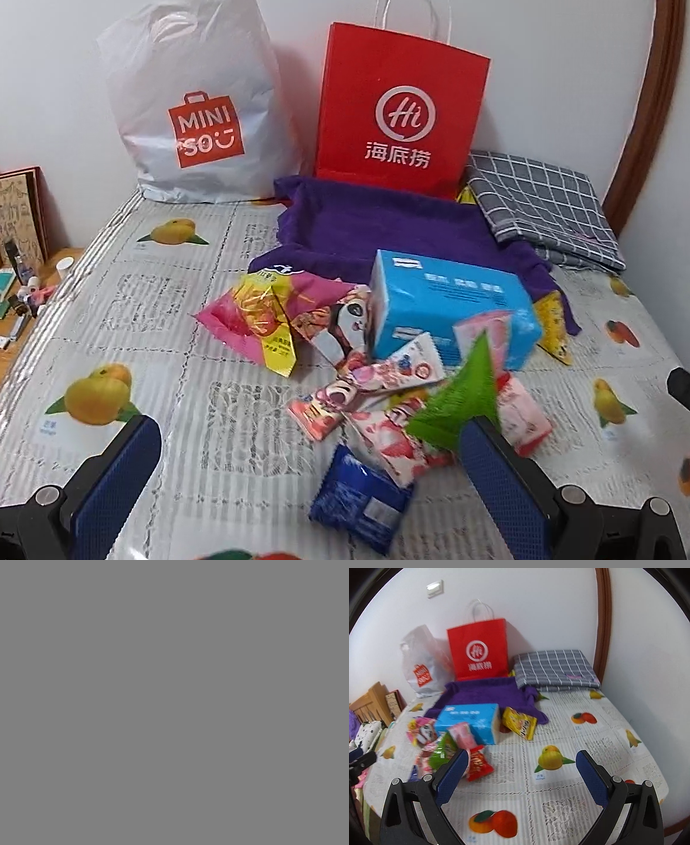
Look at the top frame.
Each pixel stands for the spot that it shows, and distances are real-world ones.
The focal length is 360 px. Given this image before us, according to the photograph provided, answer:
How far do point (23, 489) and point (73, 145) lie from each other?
63.1 centimetres

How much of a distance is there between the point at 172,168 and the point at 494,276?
42.0 centimetres

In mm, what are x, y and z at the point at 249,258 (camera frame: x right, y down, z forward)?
(-104, -24, 388)

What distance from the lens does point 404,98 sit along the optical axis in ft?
1.476

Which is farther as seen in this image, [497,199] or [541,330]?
[497,199]

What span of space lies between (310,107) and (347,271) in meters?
0.345

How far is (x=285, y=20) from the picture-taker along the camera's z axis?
45.2 centimetres

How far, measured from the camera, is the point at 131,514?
0.515 feet

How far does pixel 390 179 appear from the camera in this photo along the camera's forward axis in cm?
52.8

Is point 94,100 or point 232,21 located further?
point 94,100

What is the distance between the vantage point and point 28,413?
0.607 feet

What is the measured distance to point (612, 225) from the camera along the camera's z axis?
0.688 metres

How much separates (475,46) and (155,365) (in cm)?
65.7

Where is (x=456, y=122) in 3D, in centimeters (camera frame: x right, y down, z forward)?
(16.5, -23.2, 47.5)

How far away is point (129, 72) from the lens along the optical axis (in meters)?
0.345

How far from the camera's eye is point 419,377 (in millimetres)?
270

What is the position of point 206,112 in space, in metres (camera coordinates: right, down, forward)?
(-0.170, -0.220, 0.405)

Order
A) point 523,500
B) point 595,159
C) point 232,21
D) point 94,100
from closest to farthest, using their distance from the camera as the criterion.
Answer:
point 523,500 < point 232,21 < point 94,100 < point 595,159

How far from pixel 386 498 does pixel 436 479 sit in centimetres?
4.9

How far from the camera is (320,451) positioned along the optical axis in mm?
224

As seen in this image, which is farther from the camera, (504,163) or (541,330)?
(504,163)

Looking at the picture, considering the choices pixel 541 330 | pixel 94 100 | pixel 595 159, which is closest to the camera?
pixel 541 330

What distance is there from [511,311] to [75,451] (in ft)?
1.201
